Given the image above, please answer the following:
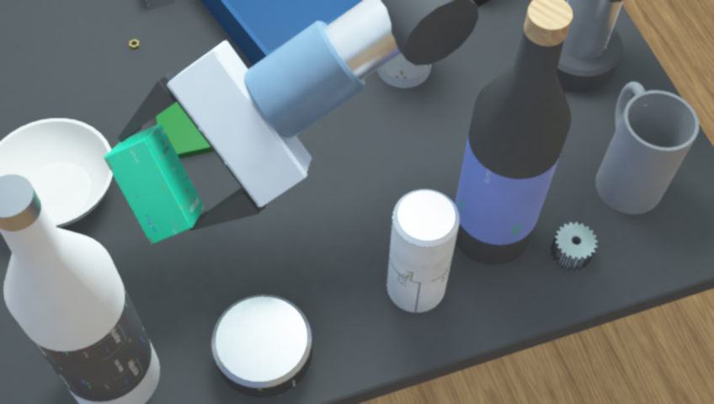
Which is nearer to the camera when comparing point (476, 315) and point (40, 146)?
point (476, 315)

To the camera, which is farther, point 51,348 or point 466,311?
point 466,311

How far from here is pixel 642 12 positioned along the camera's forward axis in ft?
6.922

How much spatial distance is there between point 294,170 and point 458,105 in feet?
0.913

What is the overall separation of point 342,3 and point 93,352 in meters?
0.513

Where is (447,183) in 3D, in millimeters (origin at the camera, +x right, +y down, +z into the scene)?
(89, -19, 913)

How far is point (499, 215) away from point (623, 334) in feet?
3.329

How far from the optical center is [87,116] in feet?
3.115

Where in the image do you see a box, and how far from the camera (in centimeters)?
(155, 183), 75.0 centimeters

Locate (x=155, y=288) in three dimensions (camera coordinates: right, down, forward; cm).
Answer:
(-18.4, 7.9, 85.2)

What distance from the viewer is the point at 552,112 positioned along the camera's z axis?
0.692 m

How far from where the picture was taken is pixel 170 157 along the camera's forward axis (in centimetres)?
77.8

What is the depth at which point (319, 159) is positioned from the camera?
3.037ft

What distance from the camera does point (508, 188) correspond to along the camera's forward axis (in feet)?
2.467

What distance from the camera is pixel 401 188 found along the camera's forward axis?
909 mm

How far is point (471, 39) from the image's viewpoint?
1007 mm

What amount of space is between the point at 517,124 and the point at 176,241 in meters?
0.355

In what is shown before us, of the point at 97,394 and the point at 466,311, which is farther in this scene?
the point at 466,311

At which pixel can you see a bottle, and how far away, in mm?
[514,142], 703 mm
